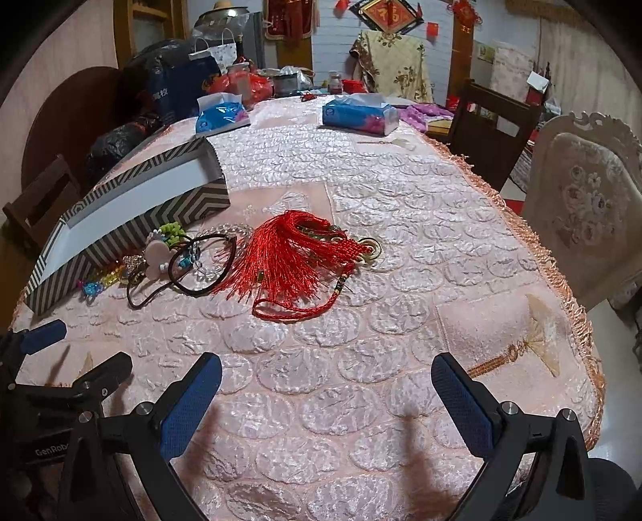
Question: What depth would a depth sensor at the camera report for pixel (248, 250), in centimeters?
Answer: roughly 19.5 centimeters

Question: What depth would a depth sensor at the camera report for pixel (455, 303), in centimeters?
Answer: roughly 16.1 centimeters

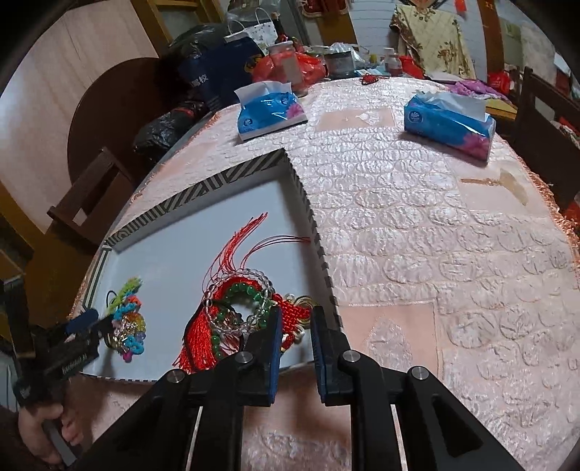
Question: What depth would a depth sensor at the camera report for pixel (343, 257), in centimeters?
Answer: roughly 17.8 centimeters

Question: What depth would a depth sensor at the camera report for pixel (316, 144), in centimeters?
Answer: roughly 30.1 centimeters

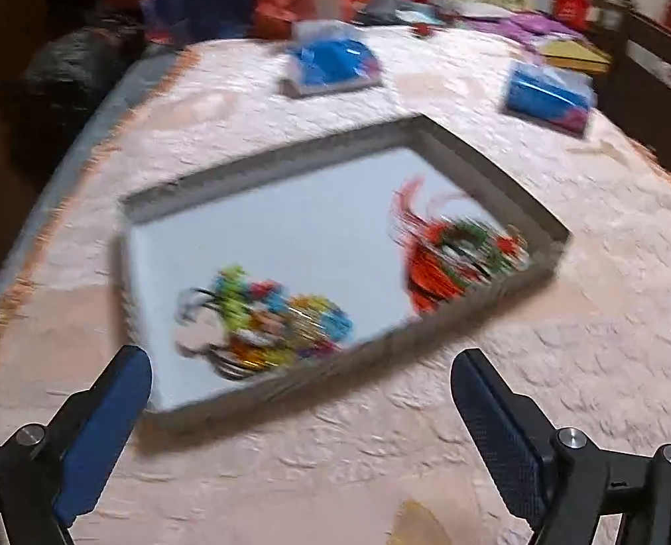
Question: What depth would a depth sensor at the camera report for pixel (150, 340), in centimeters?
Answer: roughly 27.5 centimeters

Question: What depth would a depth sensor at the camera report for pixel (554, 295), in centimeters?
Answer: roughly 29.8 centimeters

